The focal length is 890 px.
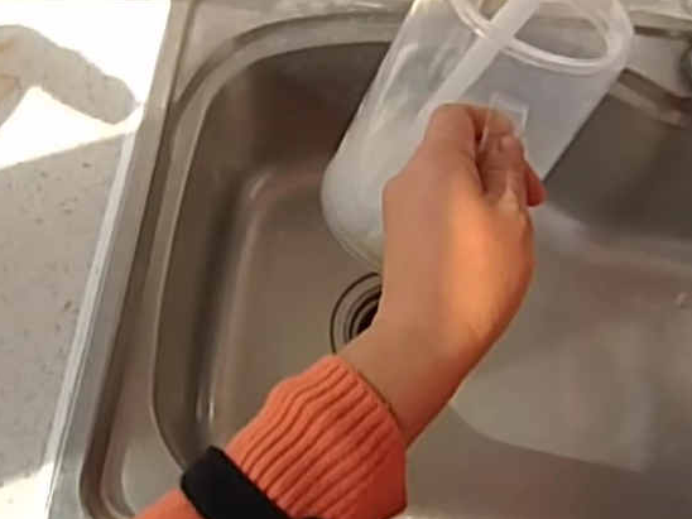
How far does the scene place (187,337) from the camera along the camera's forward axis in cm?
69.0

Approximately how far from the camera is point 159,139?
0.601 m

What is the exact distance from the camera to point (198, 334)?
2.301 ft

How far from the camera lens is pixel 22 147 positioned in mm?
600

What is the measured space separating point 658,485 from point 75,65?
1.766 ft

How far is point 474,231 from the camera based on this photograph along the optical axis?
0.357 metres

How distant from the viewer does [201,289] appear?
2.331 ft

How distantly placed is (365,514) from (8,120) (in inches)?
15.94

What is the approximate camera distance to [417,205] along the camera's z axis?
372 millimetres

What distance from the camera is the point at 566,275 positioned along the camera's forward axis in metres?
0.780

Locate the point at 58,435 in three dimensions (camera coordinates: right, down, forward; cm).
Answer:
(-17.0, 10.2, 53.0)

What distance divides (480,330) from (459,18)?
163mm

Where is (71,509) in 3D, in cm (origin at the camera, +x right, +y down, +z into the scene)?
(-15.6, 14.0, 51.3)

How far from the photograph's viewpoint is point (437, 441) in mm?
718

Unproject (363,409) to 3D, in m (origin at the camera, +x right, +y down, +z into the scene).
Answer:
(0.005, 0.054, 0.335)

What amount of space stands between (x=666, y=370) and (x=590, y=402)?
2.60 inches

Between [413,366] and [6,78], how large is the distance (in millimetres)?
421
